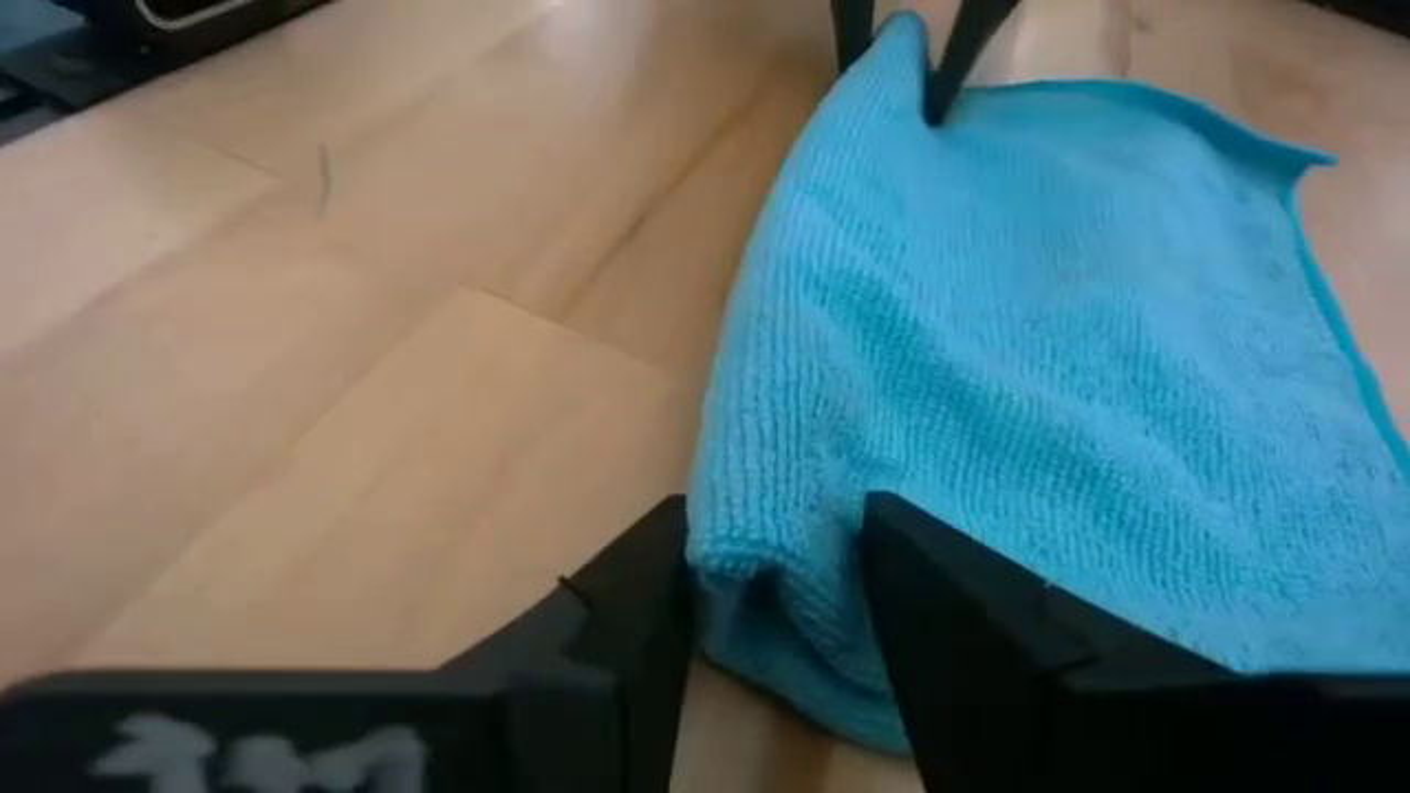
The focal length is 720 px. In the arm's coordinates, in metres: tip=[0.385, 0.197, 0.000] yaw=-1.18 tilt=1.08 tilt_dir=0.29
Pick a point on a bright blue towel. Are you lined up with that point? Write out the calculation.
Bright blue towel: pixel (1036, 344)
Going straight down, the gripper lands at: (775, 521)
Error right in the picture ≈ 0.063 m
Error up in the picture ≈ 0.053 m
Picture right, in the arm's axes = (cos(yaw), sin(yaw)) = (cos(-1.18), sin(-1.18)) = (0.381, -0.925)
Picture up, in the arm's axes = (-sin(yaw), cos(yaw)) = (0.925, 0.381)
Move = error right × picture right + error up × picture up = 0.063 × (0.381, -0.925) + 0.053 × (0.925, 0.381) = (0.073, -0.038) m
Goal = tip + move = (0.385, 0.197) + (0.073, -0.038) = (0.458, 0.159) m
Length of the move = √(0.073² + (-0.038)²) = 0.082 m
Lined up (within 0.02 m)? 0.082 ≥ 0.02, so no
